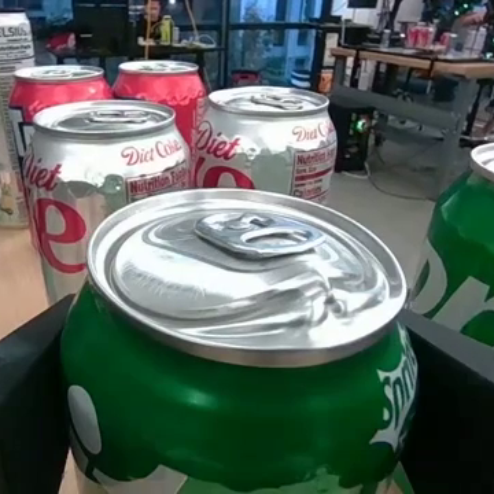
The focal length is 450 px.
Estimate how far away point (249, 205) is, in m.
0.09
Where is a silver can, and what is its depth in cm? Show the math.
Pixel: (265, 139)
Edges: (197, 131), (336, 149)
Size in pixels = √((336 − 197)² + (149 − 131)²) = 140 px
True size ≈ 6.2 cm
Distance from the camera = focal length × true size / size in pixels = 450 × 6.2 / 140 = 19.9 cm
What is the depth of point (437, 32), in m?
2.89
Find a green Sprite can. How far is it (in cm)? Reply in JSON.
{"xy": [240, 358], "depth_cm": 5.8}
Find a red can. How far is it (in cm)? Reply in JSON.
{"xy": [51, 84], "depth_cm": 25.8}
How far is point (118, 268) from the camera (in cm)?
7.3
